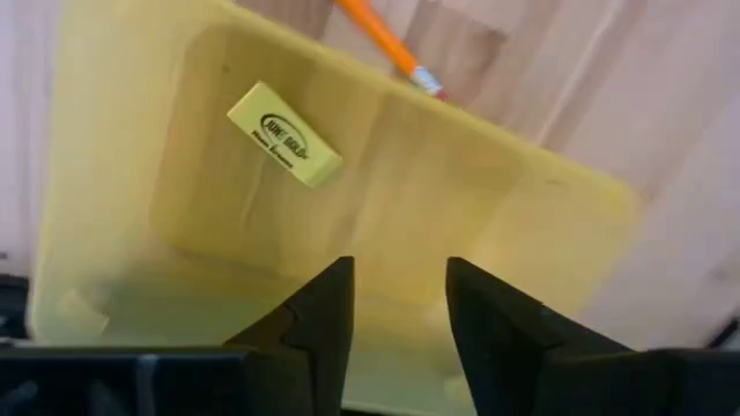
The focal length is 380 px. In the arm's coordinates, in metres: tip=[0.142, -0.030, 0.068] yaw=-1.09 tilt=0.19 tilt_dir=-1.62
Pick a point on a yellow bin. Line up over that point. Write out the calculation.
Yellow bin: at (104, 266)
Spot straight below the gripper: (365, 175)
Error right in the image ≈ -0.130 m
Error up in the image ≈ -0.038 m
Image right, in the arm's axes = (cos(yaw), sin(yaw)) = (cos(-1.09), sin(-1.09)) = (0.462, -0.887)
Image up, in the arm's axes = (-sin(yaw), cos(yaw)) = (0.887, 0.462)
Move = error right × image right + error up × image up = -0.130 × (0.462, -0.887) + (-0.038) × (0.887, 0.462) = (-0.094, 0.098) m
Target = tip + move = (0.142, -0.030) + (-0.094, 0.098) = (0.048, 0.068) m
Distance to move = √((-0.094)² + 0.098²) = 0.136 m
Lined up before the move (within 0.02 m)? 0.136 ≥ 0.02, so no
